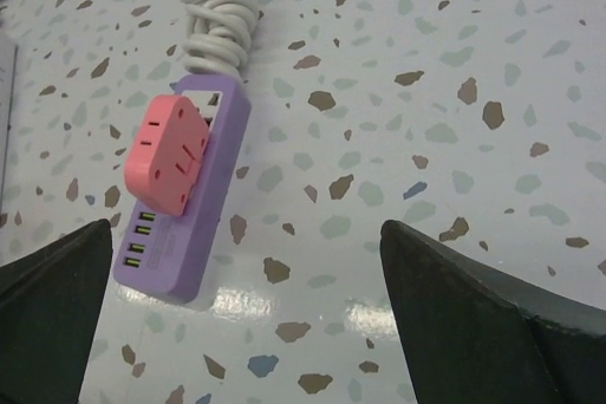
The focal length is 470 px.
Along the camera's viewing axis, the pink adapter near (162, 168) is 261 millimetres out.
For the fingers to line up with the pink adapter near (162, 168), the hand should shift 47 millimetres left.
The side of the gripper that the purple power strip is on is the left.
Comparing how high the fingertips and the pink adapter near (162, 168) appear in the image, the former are lower.
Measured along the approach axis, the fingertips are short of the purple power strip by 66 millimetres.
